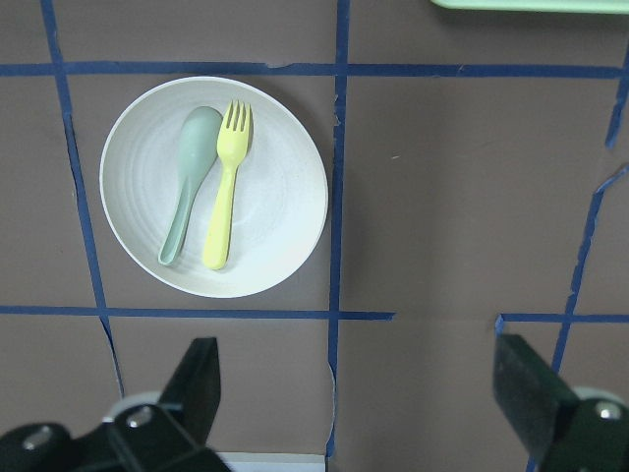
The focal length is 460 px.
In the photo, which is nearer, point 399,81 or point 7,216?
point 399,81

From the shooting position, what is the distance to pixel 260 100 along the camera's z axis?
1.237ft

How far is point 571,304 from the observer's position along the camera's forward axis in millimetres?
460

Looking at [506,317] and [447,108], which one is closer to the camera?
[447,108]

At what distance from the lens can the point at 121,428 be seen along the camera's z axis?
0.309 feet

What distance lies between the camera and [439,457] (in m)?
0.537

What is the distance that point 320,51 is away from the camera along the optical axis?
37.8 centimetres

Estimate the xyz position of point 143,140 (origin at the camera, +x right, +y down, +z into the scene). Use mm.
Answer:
(-155, -82, 398)

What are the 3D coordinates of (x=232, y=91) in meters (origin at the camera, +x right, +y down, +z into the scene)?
(-0.074, -0.116, 0.376)

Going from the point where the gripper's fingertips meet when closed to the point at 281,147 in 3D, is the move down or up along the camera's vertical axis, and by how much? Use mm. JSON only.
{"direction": "up", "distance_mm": 115}

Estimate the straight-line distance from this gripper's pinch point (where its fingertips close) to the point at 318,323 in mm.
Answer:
319

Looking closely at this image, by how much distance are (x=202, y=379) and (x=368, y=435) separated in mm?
452

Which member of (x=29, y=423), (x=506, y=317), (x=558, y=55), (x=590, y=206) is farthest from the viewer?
(x=29, y=423)

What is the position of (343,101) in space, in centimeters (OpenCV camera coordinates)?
(1.8, -11.3, 39.3)

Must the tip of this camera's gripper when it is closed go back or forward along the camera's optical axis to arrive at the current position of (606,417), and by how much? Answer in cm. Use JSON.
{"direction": "back", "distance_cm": 6.4}

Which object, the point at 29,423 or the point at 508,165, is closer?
the point at 508,165

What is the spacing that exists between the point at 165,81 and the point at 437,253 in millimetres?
291

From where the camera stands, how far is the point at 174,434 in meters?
0.093

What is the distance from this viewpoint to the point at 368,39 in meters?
0.374

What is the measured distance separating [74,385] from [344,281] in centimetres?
32.5

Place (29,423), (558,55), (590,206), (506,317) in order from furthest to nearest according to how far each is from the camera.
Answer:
1. (29,423)
2. (506,317)
3. (590,206)
4. (558,55)

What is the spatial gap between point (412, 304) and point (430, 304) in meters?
0.019

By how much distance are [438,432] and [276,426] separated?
0.185m

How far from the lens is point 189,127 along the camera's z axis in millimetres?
387

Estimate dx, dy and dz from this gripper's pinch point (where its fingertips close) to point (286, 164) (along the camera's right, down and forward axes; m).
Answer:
(-0.044, -0.101, 0.250)

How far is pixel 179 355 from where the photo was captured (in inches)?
19.32

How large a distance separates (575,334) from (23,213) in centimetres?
56.0
